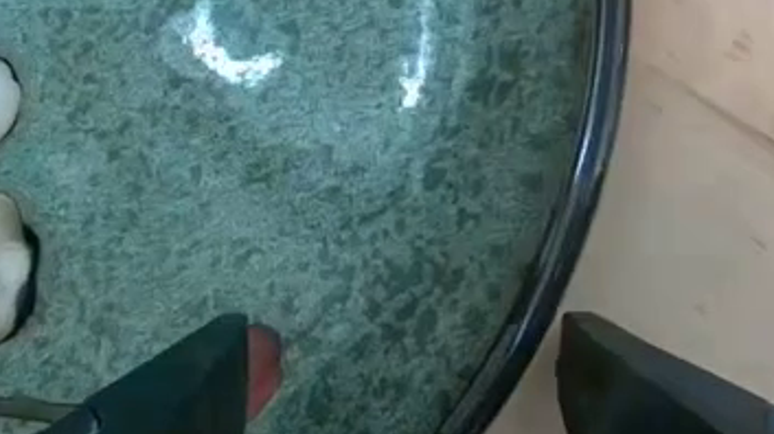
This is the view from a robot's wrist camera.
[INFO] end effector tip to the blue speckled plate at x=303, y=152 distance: 40 millimetres
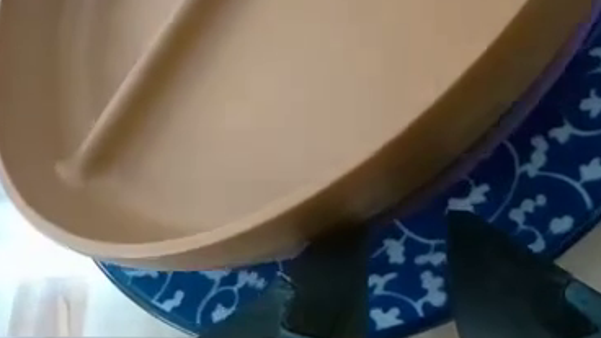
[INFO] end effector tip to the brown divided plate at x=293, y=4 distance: 61 millimetres
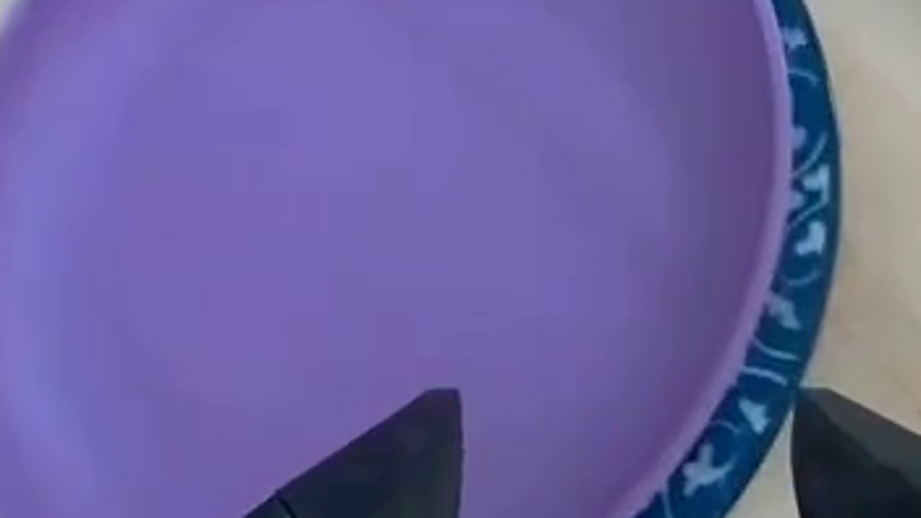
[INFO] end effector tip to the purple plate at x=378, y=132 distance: 124 millimetres
